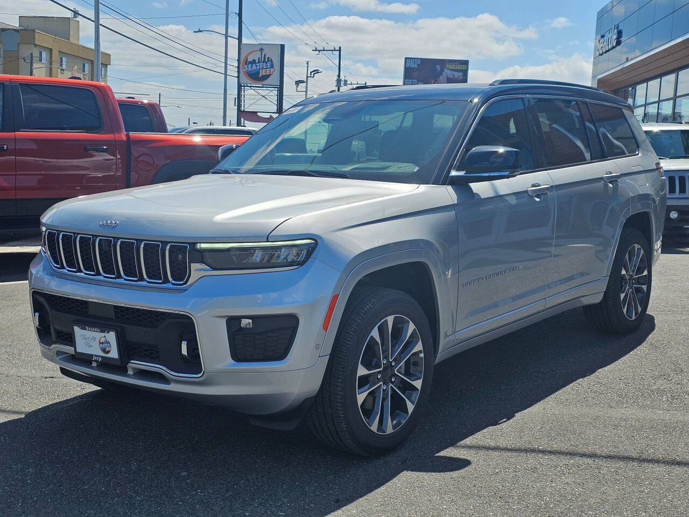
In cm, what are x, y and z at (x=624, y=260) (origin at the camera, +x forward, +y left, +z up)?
(569, -204, -1)

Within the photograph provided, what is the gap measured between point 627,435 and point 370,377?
1428mm

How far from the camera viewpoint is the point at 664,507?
3.20 metres

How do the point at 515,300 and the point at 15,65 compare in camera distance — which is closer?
the point at 515,300

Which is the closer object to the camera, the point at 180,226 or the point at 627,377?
the point at 180,226

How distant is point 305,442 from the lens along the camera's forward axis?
3.85 m

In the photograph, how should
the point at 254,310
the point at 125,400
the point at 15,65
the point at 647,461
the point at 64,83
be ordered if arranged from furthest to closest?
the point at 15,65 → the point at 64,83 → the point at 125,400 → the point at 647,461 → the point at 254,310

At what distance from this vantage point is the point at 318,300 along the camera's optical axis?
3.16 m

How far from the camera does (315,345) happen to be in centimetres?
321

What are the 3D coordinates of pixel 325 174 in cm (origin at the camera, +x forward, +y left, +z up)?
(428, 10, 46)

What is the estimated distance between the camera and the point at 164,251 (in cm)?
323

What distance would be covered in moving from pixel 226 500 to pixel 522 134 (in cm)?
285

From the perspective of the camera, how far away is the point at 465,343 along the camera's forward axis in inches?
167

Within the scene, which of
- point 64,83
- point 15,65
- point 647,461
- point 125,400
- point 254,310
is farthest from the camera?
point 15,65

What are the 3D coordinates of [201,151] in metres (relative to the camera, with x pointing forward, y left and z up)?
(9.51, 1.74, 1.30)

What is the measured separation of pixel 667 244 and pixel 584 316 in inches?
261

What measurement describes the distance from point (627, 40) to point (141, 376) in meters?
30.6

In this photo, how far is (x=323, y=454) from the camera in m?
3.70

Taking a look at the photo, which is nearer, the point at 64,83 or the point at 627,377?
the point at 627,377

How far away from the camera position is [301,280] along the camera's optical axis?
315cm

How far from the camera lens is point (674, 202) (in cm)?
1154

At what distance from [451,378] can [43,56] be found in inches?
2800

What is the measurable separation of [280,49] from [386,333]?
51093 mm
